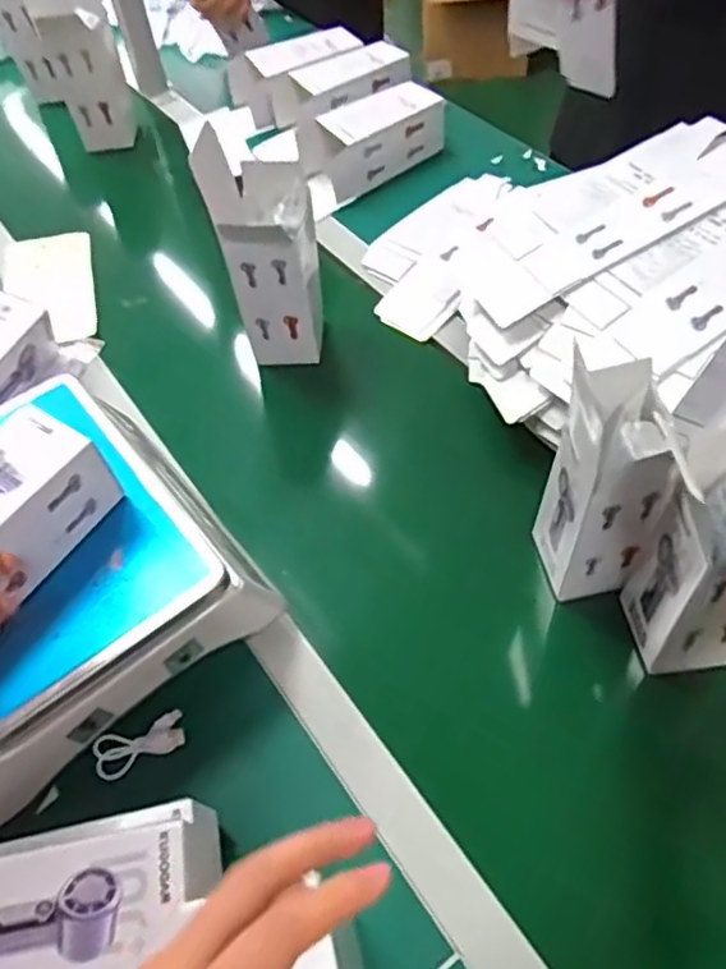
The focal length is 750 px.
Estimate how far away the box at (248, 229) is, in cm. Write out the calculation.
Opposite edges: (208, 121), (292, 366)
Real size ≈ 26.0 cm
Size in the image = √((292 − 208)² + (366 − 121)²) = 259 px
Depth = focal length × real size / size in the image = 750 × 26.0 / 259 = 75.3 cm
